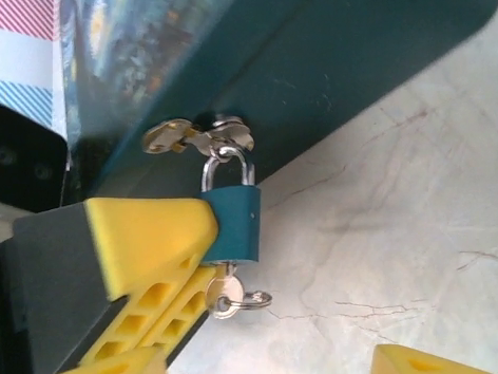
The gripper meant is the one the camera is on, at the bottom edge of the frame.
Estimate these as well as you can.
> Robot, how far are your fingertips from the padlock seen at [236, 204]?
Looks like 55 millimetres.
